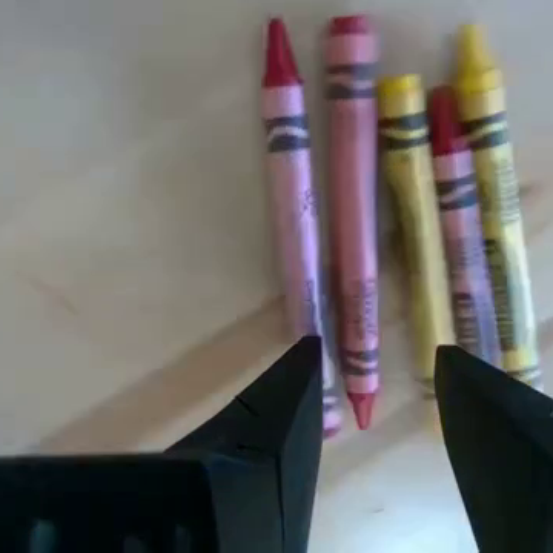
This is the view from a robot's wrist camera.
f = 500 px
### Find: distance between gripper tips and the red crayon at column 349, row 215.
The red crayon at column 349, row 215 sits 3.3 cm from the gripper's fingertips.

